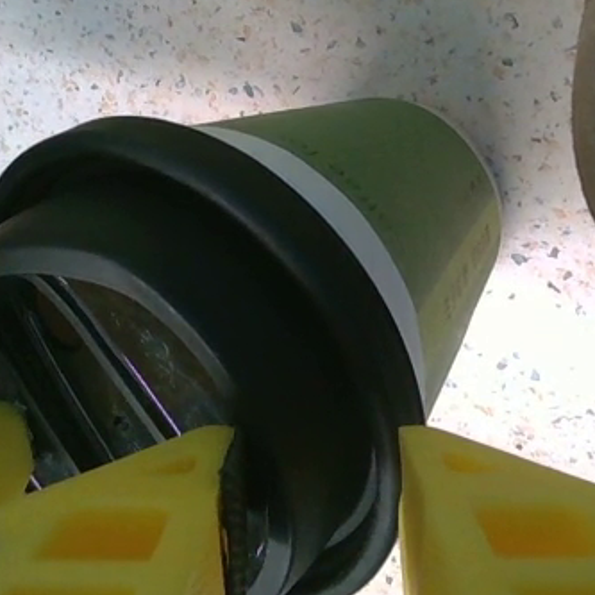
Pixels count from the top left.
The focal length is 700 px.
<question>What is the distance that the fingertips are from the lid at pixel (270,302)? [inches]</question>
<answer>0.9 inches</answer>
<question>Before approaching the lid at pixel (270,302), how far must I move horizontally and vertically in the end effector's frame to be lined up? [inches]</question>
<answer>left: 0.2 inches, then up: 0.8 inches</answer>
